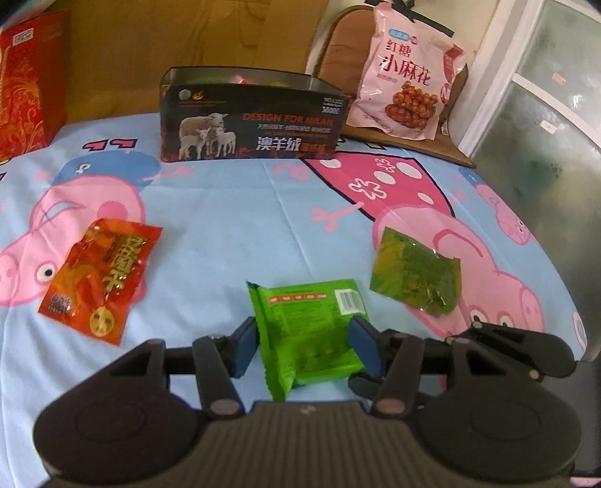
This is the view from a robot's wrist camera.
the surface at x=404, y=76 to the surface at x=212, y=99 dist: 0.327 m.
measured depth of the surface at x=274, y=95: 0.245 m.
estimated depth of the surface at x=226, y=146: 0.269 m.
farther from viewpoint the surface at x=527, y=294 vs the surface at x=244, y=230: The surface at x=527, y=294.
